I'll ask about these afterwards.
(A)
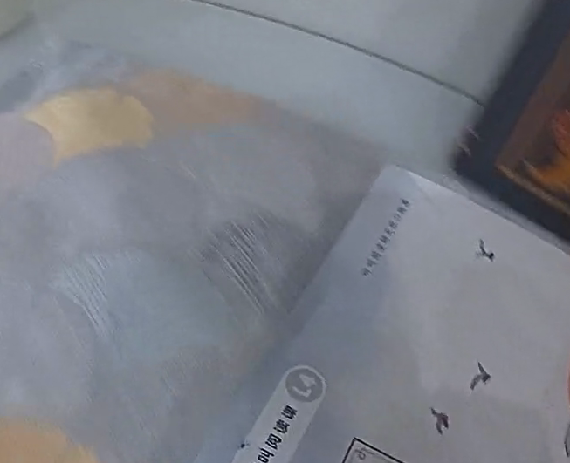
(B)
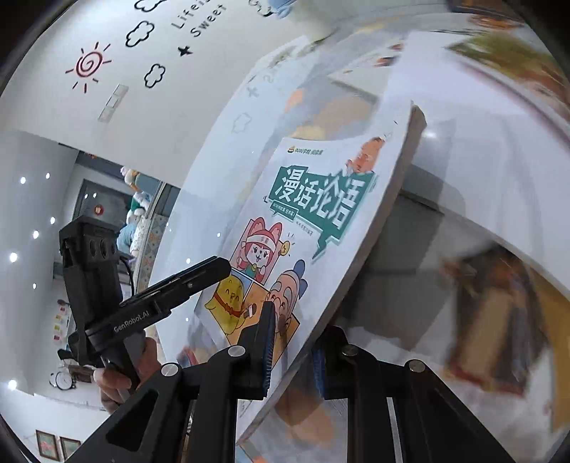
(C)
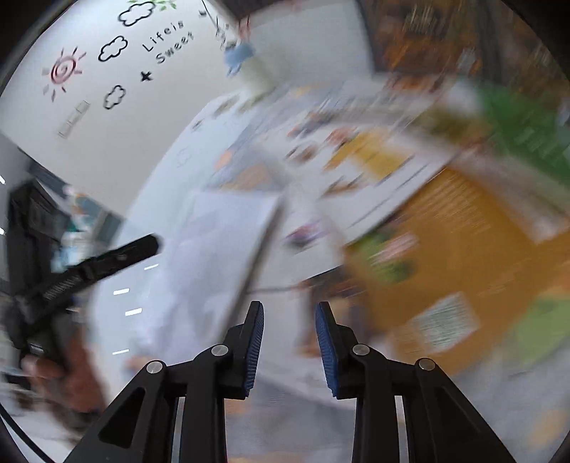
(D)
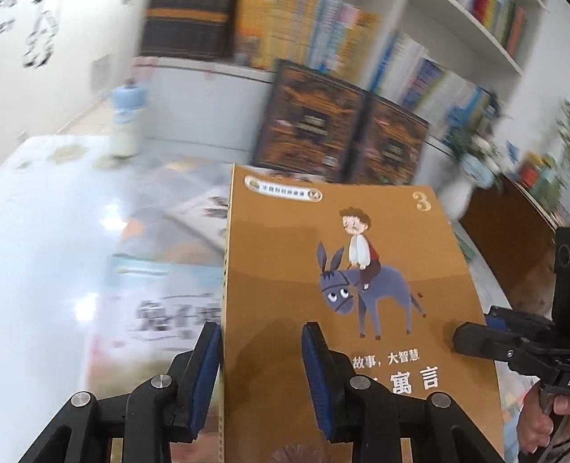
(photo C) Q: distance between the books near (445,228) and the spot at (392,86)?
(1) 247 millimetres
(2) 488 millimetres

1

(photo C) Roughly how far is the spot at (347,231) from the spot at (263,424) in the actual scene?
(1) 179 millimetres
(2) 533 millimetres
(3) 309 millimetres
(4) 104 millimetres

1

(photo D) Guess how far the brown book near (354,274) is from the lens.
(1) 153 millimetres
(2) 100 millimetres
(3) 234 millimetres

1

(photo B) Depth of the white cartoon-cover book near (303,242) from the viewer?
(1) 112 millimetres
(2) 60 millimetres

1

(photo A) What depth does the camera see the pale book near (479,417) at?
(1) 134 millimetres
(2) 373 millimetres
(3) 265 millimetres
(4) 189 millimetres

1

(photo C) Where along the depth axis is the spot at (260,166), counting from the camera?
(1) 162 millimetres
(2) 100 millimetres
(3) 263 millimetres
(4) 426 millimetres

3

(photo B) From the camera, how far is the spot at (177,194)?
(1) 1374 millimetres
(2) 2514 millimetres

1

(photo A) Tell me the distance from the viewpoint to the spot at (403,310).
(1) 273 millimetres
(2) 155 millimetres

2

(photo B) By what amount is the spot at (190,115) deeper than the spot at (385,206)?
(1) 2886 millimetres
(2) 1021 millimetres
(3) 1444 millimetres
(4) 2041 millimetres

2

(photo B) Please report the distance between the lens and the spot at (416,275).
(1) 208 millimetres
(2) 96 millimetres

2

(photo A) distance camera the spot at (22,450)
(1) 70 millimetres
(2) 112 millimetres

2

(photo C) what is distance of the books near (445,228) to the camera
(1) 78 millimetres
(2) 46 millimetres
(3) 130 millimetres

3

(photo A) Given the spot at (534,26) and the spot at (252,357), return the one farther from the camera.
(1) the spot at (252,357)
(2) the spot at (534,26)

2

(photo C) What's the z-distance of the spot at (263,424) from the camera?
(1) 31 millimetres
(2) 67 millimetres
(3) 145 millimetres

3

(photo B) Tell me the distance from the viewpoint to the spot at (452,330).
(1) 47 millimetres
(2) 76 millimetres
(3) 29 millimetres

2

